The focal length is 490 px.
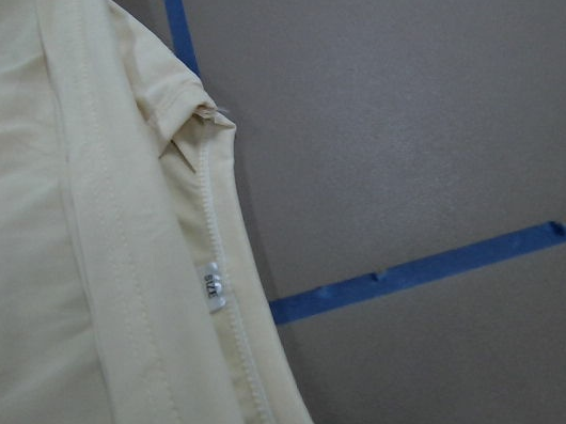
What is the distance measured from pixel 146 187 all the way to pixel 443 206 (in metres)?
0.125

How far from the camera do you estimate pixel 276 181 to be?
22.2 centimetres

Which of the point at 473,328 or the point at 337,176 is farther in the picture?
the point at 337,176

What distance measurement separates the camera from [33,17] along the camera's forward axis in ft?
0.887

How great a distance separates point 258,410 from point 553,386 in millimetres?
102

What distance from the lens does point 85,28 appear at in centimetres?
25.2

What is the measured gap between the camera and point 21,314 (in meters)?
0.206

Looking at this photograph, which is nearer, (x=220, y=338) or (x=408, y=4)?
(x=220, y=338)

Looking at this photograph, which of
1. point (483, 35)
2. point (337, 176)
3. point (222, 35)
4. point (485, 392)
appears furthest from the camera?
point (222, 35)

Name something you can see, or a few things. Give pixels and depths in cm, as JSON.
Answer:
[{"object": "small white label", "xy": [213, 285], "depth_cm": 20.0}]

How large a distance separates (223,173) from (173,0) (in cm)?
12.8

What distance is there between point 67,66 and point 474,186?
7.93 inches

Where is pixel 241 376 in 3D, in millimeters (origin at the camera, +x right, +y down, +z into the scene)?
(-15, 61, 183)

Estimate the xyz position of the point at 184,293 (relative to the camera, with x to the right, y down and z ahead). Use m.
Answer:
(-0.037, 0.031, 0.187)

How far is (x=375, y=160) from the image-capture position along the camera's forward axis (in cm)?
22.0

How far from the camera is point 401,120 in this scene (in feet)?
0.750

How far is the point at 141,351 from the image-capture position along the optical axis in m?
0.179

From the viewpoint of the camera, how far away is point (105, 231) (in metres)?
0.203
